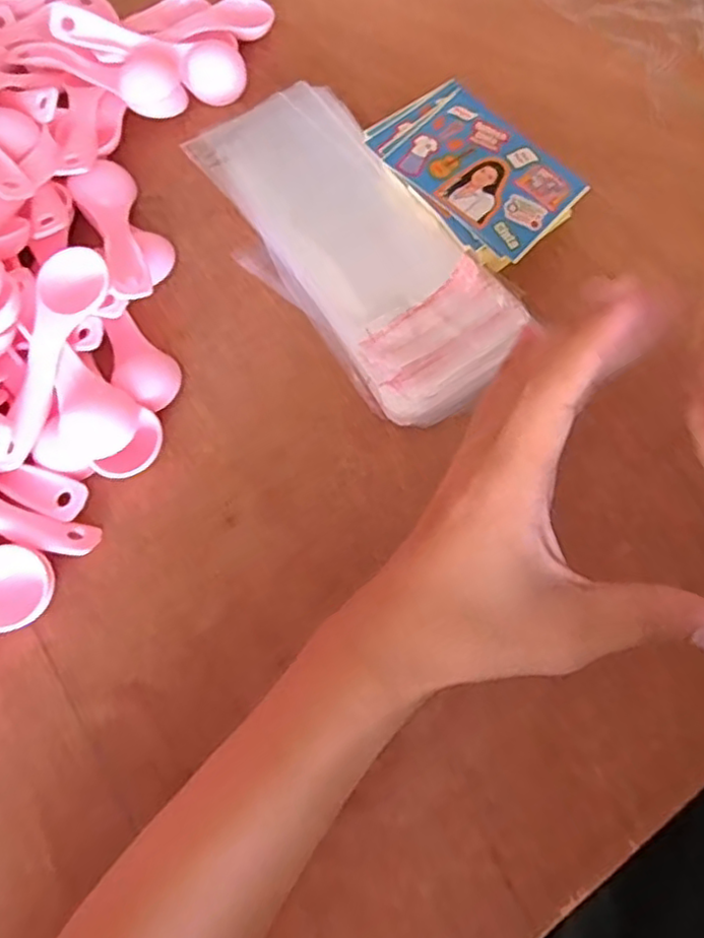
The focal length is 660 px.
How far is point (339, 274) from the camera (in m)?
0.366
